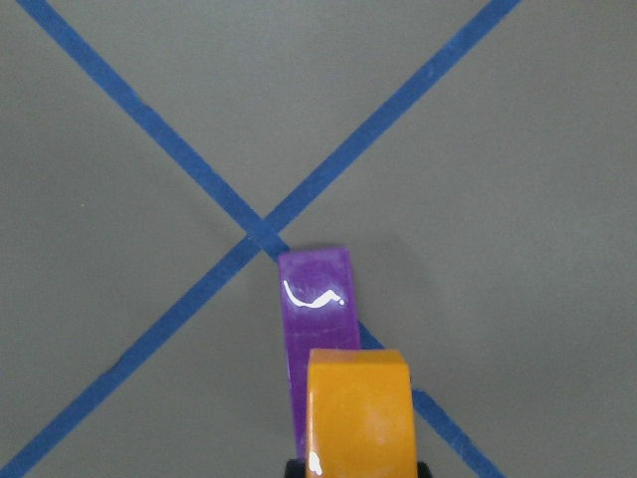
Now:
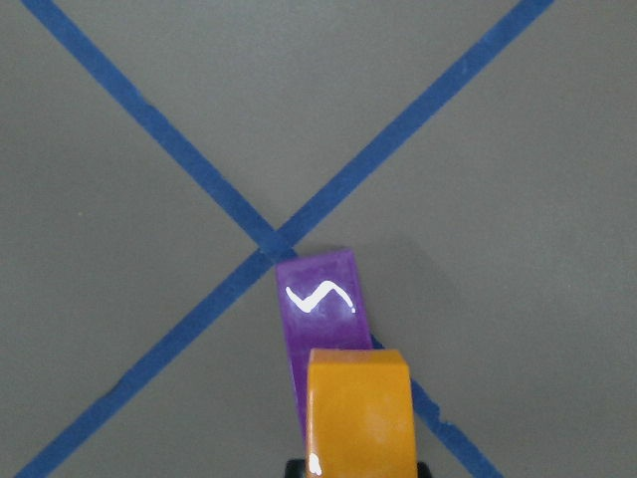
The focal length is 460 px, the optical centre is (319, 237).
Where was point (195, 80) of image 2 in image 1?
[187, 82]
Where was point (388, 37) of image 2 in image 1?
[362, 43]
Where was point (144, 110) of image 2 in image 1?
[141, 109]
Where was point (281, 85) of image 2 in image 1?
[265, 87]
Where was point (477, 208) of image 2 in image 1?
[442, 198]
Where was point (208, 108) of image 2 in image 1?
[199, 108]
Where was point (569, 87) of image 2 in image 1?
[524, 88]
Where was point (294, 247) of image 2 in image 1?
[279, 234]
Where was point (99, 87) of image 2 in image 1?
[98, 88]
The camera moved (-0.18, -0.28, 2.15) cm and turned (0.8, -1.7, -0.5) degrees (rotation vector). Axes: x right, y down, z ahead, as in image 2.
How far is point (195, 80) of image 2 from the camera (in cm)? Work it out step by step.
In image 1: (187, 82)
Lens distortion: small
With the camera's turn undone = (187, 82) rotated by (-0.8, 1.7, 0.5) degrees = (204, 89)
Shift in x = 204 - 195 = 9 px, too small to triangulate
Depth by eye ~ 19.4 cm
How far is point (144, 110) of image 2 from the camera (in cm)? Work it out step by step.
In image 1: (141, 109)
Lens distortion: small
With the camera's turn undone = (141, 109) rotated by (-0.8, 1.7, 0.5) degrees = (158, 116)
Shift in x = 158 - 144 = 14 px
Pixels from centre = 158 - 319 = -161 px
Depth = (focal length * move right - pixels from centre * move ahead) / shift = (460 * (-0.18) - (-161) * 2.15) / 14 = (-82.8 - (-346.15)) / 14 = 263.35 / 14 = 18.8 cm
